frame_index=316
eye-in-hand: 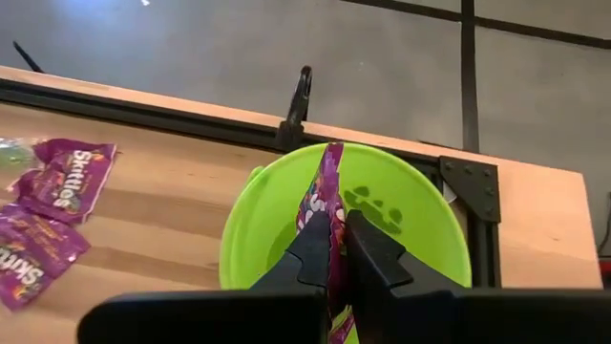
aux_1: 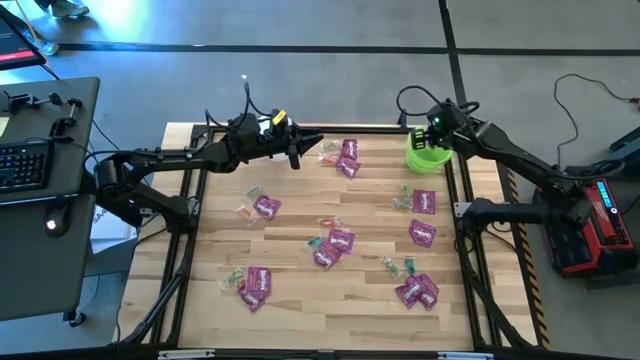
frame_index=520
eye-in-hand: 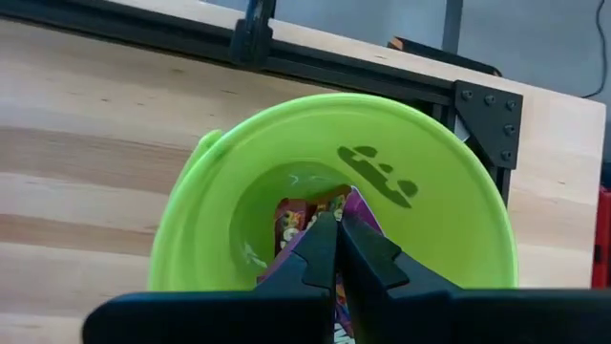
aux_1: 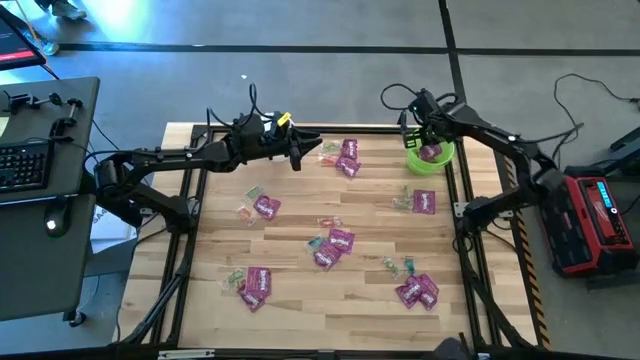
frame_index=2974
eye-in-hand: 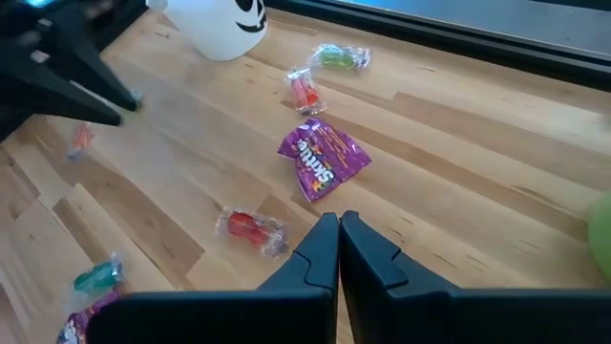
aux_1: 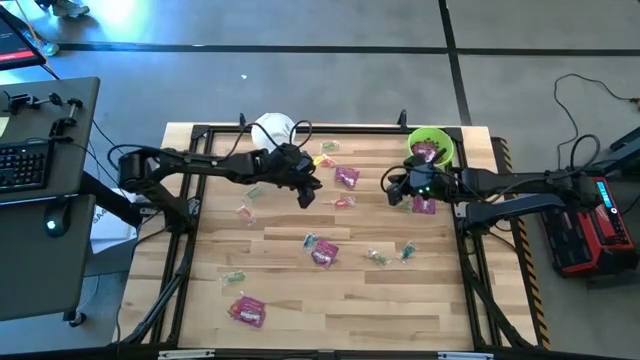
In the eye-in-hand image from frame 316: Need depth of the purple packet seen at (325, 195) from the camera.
Approximately 10.9 centimeters.
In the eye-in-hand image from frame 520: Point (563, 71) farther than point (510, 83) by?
Approximately 107.4 centimeters.
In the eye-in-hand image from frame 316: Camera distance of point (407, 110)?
Approximately 138.1 centimeters.
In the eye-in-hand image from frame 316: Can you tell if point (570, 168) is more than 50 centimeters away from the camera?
Yes.
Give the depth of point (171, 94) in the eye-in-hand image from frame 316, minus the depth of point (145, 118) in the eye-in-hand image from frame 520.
111.3 centimeters.
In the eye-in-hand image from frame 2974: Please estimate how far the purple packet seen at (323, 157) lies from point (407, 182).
Approximately 8.4 centimeters.
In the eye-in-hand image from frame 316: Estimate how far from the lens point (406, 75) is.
Approximately 145.5 centimeters.
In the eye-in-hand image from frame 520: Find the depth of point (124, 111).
Approximately 21.2 centimeters.
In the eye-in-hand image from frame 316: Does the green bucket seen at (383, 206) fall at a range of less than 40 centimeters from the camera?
Yes.
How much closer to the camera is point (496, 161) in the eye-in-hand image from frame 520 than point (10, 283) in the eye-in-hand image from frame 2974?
11.1 centimeters.
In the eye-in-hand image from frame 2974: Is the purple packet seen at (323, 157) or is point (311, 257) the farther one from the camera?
The purple packet seen at (323, 157).
